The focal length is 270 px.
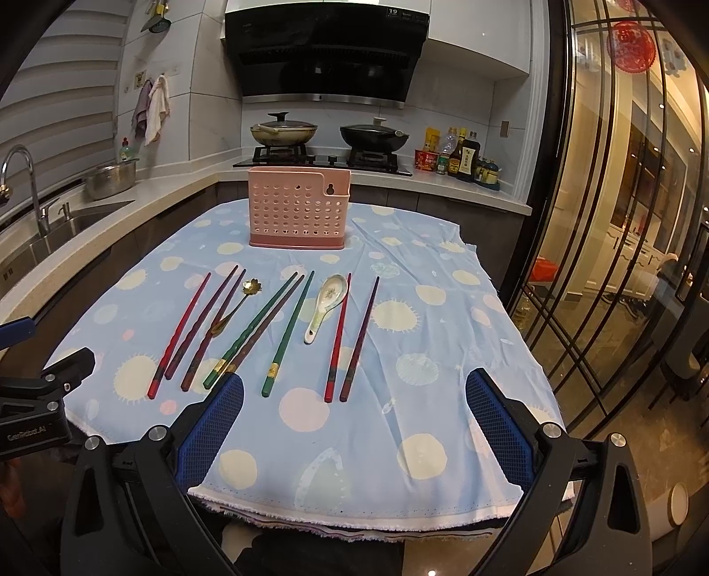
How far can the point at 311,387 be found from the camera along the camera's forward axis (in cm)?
25.6

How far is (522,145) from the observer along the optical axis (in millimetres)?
961

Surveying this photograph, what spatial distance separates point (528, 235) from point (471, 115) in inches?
31.46

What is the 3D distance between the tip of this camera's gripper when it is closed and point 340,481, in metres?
0.120

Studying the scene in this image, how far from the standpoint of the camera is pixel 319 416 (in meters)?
0.230

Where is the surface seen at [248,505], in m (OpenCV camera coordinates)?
(-0.082, 0.158, 0.153)

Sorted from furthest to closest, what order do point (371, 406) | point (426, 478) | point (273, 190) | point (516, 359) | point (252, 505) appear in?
1. point (273, 190)
2. point (516, 359)
3. point (371, 406)
4. point (426, 478)
5. point (252, 505)

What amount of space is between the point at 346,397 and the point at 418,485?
0.349 ft

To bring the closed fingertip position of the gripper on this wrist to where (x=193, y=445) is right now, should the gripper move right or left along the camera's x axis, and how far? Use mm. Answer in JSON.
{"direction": "left", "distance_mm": 51}

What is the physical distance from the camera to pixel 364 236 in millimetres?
578

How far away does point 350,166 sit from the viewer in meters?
1.022

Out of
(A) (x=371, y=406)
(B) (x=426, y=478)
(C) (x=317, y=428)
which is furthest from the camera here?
(A) (x=371, y=406)

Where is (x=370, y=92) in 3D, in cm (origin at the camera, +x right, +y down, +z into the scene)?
(7.5, -105.6, 112.7)

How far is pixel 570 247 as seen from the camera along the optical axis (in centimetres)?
83.3

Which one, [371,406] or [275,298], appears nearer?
[371,406]

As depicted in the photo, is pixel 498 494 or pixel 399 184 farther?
pixel 399 184

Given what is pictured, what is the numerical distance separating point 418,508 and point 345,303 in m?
0.269

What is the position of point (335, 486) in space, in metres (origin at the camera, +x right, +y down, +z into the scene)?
(-0.016, 0.147, 0.177)

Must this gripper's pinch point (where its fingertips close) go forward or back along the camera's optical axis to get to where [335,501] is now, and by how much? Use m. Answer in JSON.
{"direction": "forward", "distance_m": 0.038}

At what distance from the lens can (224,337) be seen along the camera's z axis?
0.294 meters

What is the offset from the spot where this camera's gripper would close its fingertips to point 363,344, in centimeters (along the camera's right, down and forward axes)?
(0.7, 1.6, 18.5)

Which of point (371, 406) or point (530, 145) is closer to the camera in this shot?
point (371, 406)

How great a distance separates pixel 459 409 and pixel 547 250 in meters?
1.127

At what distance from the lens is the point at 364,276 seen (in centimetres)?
44.0

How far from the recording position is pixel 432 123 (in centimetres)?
128.5

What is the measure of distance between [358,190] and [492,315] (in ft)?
2.455

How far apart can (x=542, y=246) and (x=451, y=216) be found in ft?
1.567
